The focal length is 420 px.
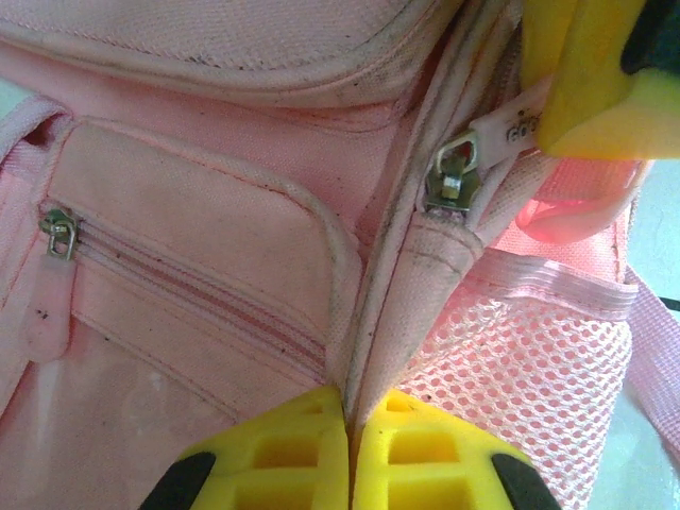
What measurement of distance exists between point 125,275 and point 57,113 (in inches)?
2.51

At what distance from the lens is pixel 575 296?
0.329 ft

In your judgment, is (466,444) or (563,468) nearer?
(466,444)

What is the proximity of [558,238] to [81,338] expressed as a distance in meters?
0.146

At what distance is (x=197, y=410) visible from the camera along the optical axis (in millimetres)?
118

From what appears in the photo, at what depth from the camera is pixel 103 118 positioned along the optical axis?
0.432ft

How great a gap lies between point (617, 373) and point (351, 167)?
82 millimetres

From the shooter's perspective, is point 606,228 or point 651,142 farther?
point 606,228

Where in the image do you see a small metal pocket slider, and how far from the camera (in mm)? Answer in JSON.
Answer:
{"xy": [57, 232], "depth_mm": 129}

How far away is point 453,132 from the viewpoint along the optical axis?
0.276ft

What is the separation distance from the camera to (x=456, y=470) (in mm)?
61

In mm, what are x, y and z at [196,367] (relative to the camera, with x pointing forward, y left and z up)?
(117, 40, -31)

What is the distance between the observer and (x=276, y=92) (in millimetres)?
101

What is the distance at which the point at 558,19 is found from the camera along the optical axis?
0.077 meters

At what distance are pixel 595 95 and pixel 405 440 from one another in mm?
62

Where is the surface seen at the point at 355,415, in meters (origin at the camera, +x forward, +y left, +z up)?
(0.077, -0.003, -0.029)

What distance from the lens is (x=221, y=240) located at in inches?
4.41

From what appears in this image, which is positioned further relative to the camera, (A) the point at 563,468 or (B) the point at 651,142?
(A) the point at 563,468
